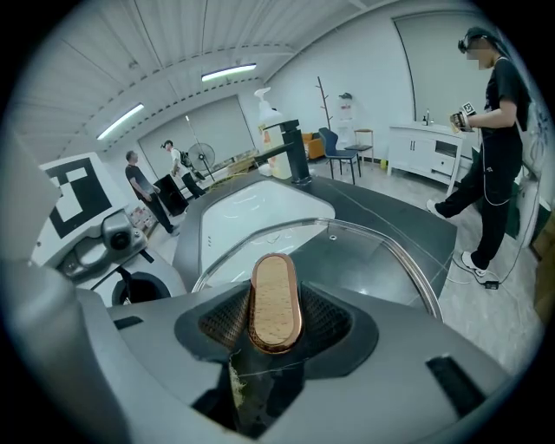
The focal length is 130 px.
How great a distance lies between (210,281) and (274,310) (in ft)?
0.514

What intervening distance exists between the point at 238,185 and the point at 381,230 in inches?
23.20

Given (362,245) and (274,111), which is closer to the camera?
(362,245)

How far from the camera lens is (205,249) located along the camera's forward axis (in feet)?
0.952

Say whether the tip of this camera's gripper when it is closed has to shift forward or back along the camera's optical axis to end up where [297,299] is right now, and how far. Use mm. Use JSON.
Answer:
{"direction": "back", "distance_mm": 23}

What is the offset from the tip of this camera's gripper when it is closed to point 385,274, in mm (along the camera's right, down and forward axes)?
(143, 16, 23)

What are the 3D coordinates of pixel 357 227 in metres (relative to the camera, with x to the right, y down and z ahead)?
(0.130, 0.013, 0.191)

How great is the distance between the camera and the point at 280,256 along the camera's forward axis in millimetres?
110

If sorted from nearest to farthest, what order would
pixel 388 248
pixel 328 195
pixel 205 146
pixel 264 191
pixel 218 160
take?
pixel 388 248 → pixel 328 195 → pixel 264 191 → pixel 205 146 → pixel 218 160

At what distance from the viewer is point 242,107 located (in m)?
3.614

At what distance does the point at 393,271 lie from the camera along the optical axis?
12.7 centimetres

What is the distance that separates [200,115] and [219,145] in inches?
46.92

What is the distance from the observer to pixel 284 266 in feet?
0.339

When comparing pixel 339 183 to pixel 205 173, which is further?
pixel 205 173

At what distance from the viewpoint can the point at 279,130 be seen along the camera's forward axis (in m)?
0.360

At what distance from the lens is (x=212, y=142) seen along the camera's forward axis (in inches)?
148.94

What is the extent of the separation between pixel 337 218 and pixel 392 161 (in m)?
2.196

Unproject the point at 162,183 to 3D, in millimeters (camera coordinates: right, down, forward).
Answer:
(-2862, -909, 2618)

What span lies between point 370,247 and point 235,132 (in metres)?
5.129

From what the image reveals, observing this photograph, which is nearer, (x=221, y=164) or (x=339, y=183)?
(x=339, y=183)

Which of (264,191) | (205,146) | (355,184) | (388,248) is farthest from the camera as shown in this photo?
(205,146)

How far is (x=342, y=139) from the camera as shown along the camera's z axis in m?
2.247

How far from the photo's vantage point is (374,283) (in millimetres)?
128

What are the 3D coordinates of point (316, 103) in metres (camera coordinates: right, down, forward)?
(0.924, -2.719, 2.408)

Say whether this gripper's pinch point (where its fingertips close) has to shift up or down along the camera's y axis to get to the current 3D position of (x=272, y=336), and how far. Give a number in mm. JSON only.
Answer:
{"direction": "down", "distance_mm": 26}

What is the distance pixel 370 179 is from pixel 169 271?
2.318m

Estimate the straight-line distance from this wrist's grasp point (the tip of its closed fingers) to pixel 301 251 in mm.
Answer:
103
